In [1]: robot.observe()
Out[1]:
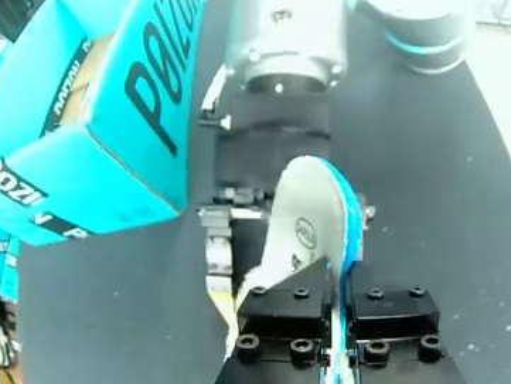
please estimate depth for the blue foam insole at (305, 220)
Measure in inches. ~5.4 inches
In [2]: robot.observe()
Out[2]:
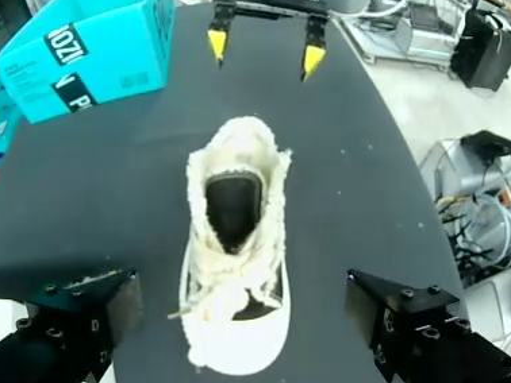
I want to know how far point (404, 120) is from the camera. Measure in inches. ~56.4 inches
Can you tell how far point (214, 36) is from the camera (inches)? ~10.7 inches
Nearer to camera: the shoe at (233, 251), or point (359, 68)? The shoe at (233, 251)
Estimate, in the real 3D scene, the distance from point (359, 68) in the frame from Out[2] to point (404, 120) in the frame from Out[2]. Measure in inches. ~46.4 inches
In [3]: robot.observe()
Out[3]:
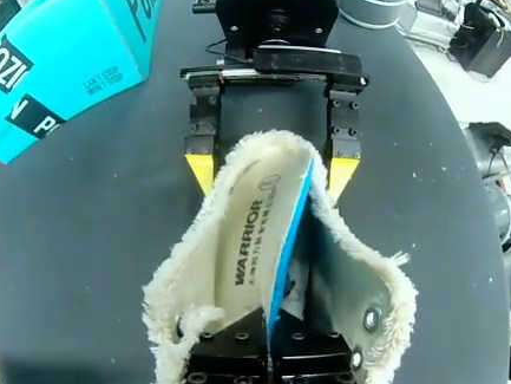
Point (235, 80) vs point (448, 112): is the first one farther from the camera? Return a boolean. False
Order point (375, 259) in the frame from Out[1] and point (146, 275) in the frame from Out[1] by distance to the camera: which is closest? Point (375, 259) in the frame from Out[1]
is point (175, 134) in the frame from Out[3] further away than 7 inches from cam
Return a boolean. True
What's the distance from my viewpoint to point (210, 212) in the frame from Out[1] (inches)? ~9.0 inches
